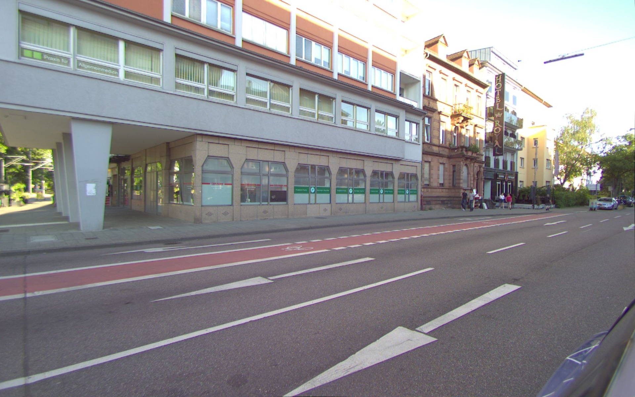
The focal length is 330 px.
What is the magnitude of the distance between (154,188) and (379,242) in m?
14.6

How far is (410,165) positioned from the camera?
26.6m

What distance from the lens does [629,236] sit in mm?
12224

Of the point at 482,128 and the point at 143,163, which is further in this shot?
the point at 482,128

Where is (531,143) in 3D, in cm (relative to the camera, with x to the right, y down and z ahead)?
(3066, -688, 4613)

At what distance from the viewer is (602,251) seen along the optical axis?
885 cm

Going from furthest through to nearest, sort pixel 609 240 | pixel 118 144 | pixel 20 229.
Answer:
1. pixel 118 144
2. pixel 20 229
3. pixel 609 240

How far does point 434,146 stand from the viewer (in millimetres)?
29132

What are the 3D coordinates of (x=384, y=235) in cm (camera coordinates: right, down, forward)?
(269, 146, 1241)

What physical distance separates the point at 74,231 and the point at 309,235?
845cm

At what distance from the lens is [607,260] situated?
7.55 metres

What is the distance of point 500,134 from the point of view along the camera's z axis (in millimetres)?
35241

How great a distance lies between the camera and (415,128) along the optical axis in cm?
2774

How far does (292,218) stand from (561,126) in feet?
160

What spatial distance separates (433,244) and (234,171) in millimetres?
10103

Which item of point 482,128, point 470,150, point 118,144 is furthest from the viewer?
point 482,128

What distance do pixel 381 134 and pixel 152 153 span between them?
15.0m

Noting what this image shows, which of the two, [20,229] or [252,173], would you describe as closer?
[20,229]

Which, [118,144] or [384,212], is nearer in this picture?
[118,144]

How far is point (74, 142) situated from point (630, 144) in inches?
2300

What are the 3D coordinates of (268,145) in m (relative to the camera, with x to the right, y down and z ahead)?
(-2.38, -2.54, 17.53)

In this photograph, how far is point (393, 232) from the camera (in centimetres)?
1312

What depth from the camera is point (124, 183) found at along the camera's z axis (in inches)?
1053
